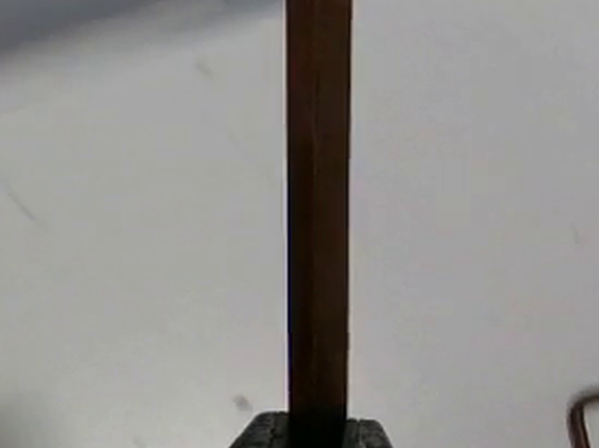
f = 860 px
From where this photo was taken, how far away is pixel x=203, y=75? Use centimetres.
53 cm
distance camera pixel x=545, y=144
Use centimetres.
53 cm
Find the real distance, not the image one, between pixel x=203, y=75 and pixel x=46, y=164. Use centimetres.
11 cm
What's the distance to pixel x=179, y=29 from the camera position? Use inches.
22 in
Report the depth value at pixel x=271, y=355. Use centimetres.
45 cm
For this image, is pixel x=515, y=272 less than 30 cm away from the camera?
nope
